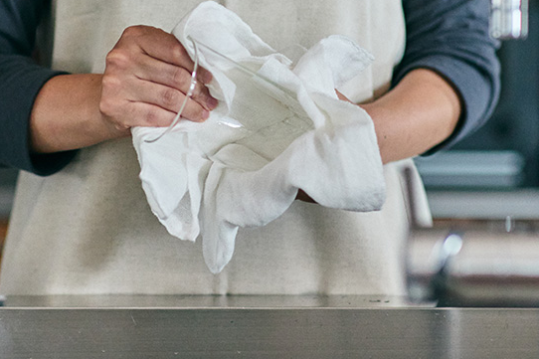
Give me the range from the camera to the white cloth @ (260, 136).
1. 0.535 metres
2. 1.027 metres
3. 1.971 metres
2
